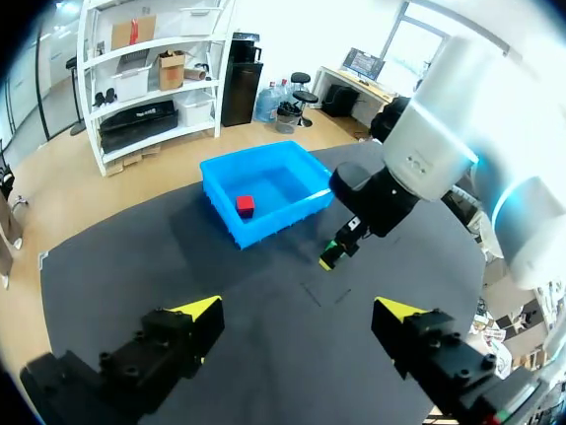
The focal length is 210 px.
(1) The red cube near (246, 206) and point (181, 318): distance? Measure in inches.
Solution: 11.5 in
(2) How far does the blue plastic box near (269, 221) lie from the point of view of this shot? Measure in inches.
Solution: 12.5 in
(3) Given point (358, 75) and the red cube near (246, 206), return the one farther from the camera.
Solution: point (358, 75)
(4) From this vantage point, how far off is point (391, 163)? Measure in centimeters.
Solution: 19.1 cm
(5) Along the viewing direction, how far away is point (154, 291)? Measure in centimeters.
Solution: 25.7 cm
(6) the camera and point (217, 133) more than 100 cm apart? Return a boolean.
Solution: true
